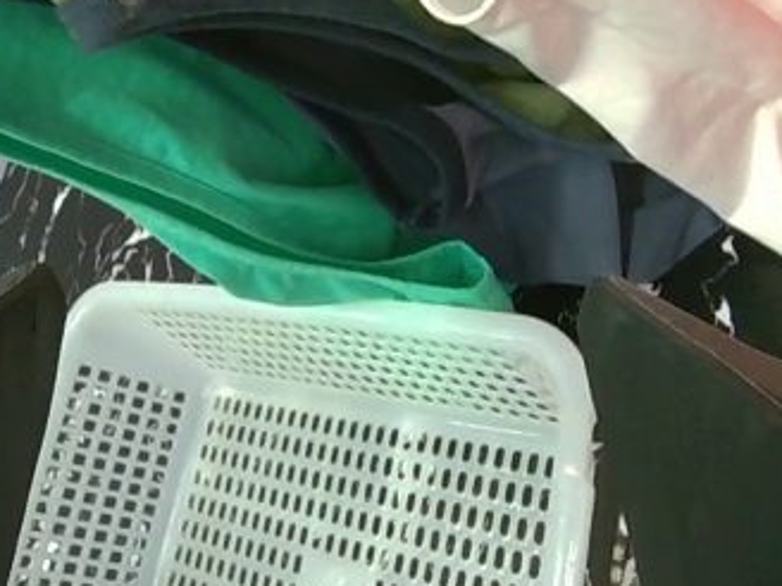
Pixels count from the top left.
1. Suppose two copies of the green fabric at <151, 125> slid sideways at the same speed in opposite directions. Which way, left or right, is the one that exits the photo first going?
Left.
2. Which side of the photo is the green fabric at <151, 125> not on, right or left?
Right.
